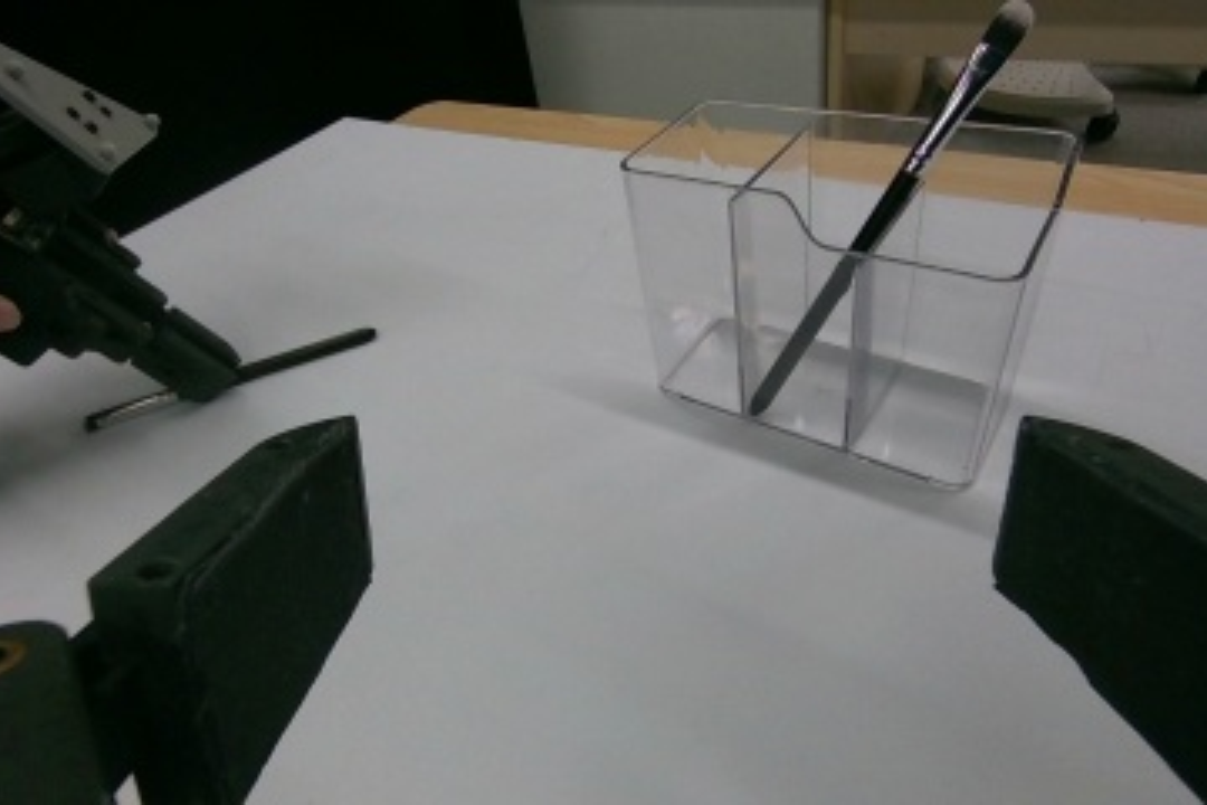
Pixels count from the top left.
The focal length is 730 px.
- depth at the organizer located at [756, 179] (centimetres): 23.1
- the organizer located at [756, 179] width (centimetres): 12.8
